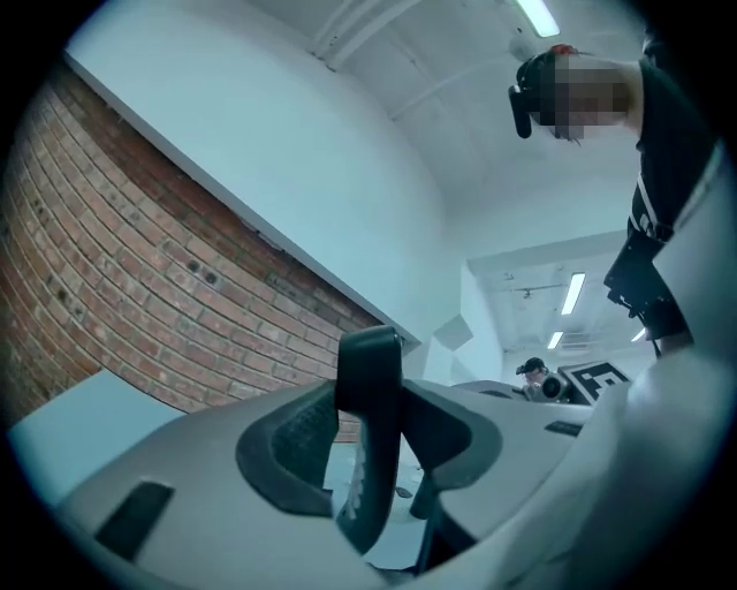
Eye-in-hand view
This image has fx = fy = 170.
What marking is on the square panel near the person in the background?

It has a blocky black-and-white pattern, like a printed visual marker.

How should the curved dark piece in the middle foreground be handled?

Hold it gently and avoid forcing or twisting it, since it may be part of the gripper.

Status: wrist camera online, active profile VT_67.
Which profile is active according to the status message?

VT_67

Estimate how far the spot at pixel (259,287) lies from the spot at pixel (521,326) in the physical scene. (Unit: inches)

It's about 203.5 inches.

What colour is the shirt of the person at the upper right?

The shirt is black.

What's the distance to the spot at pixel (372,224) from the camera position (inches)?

The spot at pixel (372,224) sits about 32.4 inches away.

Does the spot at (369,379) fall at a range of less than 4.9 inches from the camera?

yes

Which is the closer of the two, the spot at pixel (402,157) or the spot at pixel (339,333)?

Closer: the spot at pixel (339,333)

